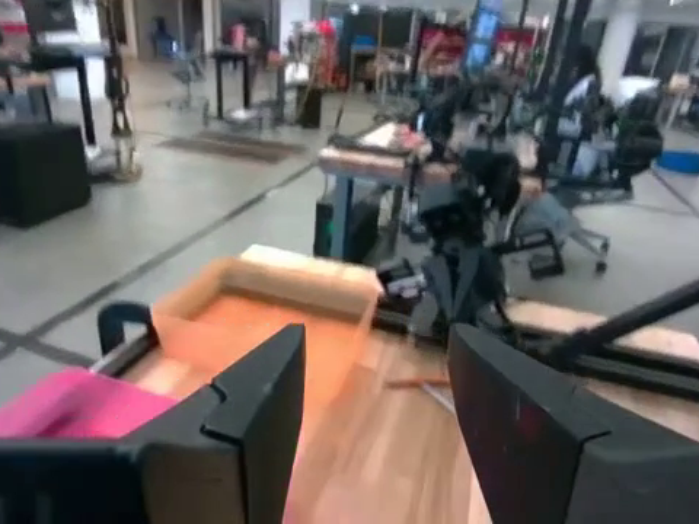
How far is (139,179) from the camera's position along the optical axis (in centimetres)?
400.9

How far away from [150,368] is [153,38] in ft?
20.383

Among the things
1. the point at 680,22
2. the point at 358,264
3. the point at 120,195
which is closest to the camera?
the point at 358,264

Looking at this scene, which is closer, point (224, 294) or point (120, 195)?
point (224, 294)

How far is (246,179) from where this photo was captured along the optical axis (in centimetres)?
418.6

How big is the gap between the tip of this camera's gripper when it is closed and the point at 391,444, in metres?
0.426

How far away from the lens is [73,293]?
235.3 centimetres

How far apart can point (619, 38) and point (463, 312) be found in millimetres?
4954

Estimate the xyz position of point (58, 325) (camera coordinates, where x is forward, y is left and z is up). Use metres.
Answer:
(2.106, 1.321, -0.288)

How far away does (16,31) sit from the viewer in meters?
3.363

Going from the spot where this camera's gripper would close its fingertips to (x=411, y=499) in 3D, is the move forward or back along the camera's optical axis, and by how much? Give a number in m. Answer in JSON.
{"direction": "forward", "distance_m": 0.328}

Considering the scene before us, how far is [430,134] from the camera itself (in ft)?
5.536

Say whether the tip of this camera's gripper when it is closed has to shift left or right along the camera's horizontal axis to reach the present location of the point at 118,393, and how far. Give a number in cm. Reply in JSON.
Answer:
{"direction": "left", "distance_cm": 23.4}

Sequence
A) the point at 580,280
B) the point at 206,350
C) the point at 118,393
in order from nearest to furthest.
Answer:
the point at 118,393 < the point at 206,350 < the point at 580,280

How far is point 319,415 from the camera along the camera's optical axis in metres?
0.527

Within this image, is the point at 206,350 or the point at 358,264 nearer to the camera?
the point at 206,350

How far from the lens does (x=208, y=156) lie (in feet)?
15.422

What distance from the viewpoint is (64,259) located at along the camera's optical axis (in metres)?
2.664

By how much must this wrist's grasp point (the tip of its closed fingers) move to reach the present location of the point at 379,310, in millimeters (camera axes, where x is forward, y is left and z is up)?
(606, -36, -54)

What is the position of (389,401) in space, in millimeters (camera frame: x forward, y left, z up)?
(557, -47, -165)

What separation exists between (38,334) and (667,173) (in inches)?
221.16

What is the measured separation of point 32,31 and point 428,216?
417.0 centimetres

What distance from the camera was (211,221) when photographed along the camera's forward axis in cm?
328.7

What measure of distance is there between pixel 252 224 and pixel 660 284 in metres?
2.551

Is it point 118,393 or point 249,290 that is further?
point 249,290

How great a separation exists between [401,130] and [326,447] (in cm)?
192.7

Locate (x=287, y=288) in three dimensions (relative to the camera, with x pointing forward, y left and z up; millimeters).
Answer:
(720, 95, -41)
